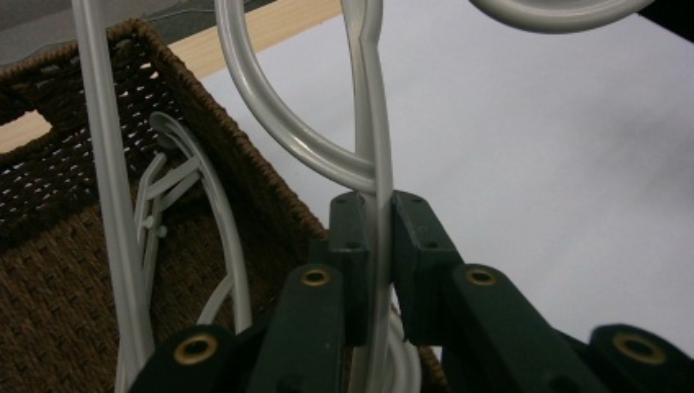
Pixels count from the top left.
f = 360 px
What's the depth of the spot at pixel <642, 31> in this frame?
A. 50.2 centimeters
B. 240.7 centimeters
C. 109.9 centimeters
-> A
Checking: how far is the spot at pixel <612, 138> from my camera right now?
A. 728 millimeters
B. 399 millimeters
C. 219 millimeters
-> B
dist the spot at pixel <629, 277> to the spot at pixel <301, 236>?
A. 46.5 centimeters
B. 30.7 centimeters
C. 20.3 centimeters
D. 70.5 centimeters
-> B
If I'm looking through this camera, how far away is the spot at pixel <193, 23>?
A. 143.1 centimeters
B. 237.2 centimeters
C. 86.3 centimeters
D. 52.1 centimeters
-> A
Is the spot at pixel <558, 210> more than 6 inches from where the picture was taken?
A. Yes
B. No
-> A
